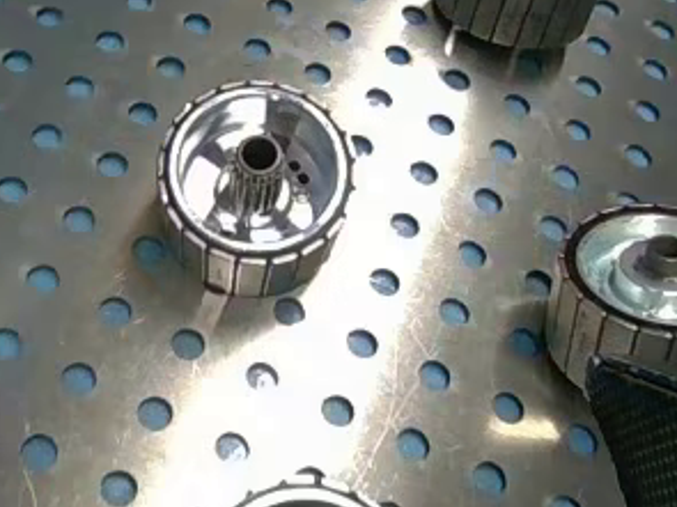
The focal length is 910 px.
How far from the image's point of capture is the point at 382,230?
23.8 cm

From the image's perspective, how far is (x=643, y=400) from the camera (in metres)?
0.100

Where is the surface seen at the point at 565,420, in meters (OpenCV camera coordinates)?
(0.052, 0.040, 0.220)

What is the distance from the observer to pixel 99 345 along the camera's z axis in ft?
0.654

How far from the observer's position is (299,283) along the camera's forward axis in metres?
0.220

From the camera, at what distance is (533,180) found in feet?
0.842

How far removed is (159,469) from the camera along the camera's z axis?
19.0 centimetres

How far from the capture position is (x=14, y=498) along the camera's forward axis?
0.178 meters

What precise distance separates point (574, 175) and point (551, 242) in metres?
0.027

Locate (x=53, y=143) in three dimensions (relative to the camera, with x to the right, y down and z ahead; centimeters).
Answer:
(-7.3, -2.8, 22.6)

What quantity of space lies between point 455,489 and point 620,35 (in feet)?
0.542

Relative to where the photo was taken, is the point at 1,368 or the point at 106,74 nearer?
the point at 1,368

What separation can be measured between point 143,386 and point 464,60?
0.143 m

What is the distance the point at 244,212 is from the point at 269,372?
0.038 meters

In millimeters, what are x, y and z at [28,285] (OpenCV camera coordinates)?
(-72, 8, 202)

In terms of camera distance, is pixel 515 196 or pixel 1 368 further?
pixel 515 196

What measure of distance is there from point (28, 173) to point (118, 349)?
5.3 centimetres

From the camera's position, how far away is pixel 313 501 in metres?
0.173

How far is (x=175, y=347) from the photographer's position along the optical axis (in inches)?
8.06

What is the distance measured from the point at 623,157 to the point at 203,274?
129 millimetres
